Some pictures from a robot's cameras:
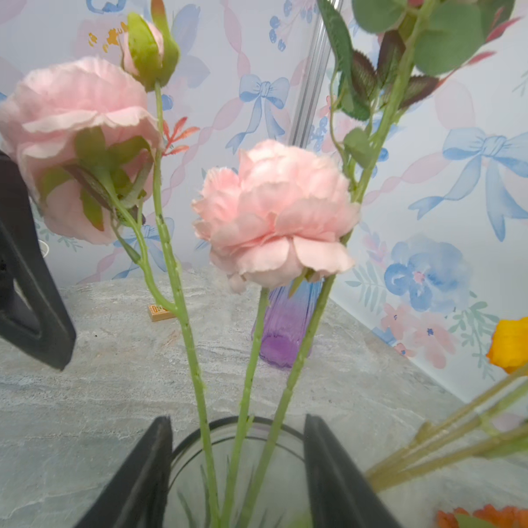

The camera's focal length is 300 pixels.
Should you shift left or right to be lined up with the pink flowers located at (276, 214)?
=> right
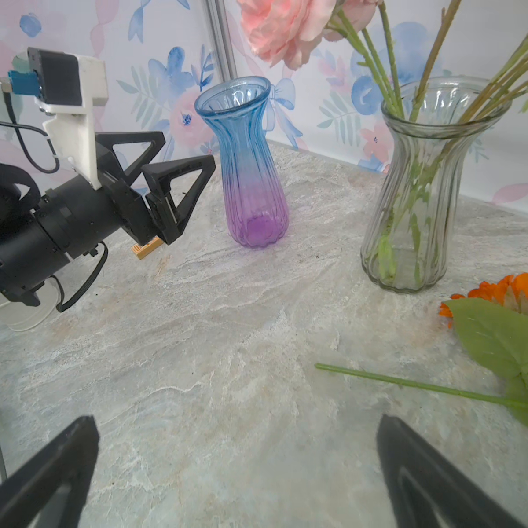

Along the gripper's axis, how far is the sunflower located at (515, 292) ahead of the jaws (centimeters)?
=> 19.7 centimeters
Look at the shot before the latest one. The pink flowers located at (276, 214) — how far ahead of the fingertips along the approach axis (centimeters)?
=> 4.9 centimeters
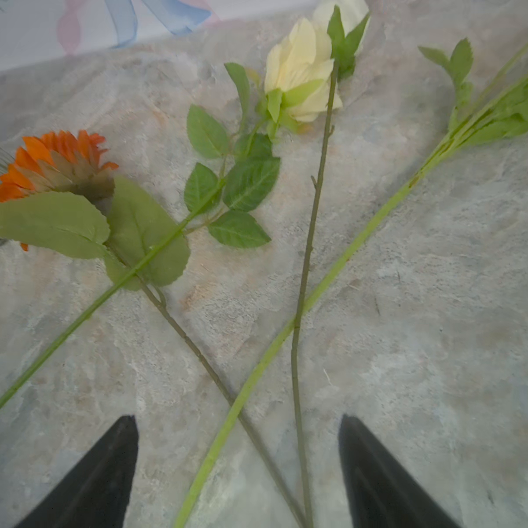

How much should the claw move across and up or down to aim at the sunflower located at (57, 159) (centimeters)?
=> 14.9 centimeters to the left, then 5.2 centimeters up
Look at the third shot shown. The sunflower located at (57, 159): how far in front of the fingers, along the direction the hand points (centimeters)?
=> 18.2 centimeters
